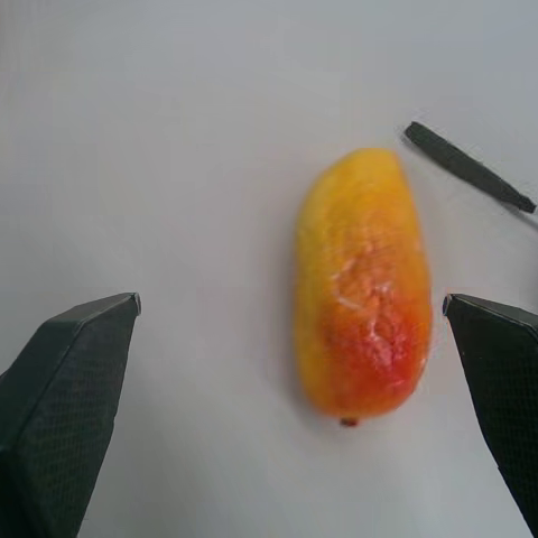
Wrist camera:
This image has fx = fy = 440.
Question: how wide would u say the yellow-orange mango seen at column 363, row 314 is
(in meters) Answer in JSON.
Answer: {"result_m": 0.047}

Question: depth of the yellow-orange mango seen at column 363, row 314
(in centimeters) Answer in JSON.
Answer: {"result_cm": 14.7}

